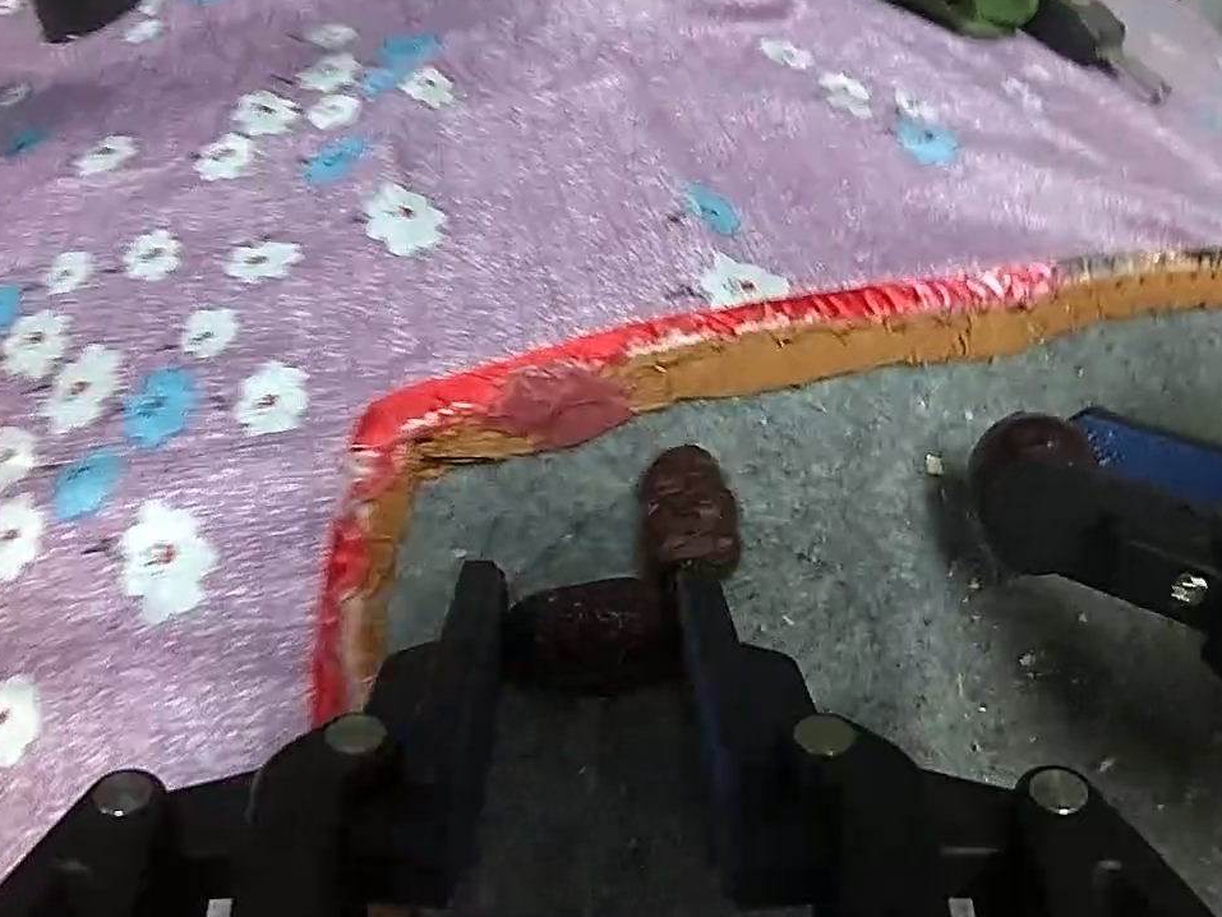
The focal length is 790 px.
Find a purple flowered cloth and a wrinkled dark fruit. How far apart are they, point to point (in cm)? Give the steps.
Purple flowered cloth: pixel (438, 114), depth: about 24.2 cm
Wrinkled dark fruit: pixel (686, 500), depth: about 13.7 cm
Offset in the image plane: about 12.6 cm
Depth offset = 24.2 - 13.7 = 10.5 cm
Distance = sqrt(offset in the image plane^2 + depth offset^2) = sqrt(12.6^2 + 10.5^2) = 16.4 cm
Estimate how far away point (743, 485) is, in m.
0.151
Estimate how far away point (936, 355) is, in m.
0.174
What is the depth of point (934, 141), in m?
0.242
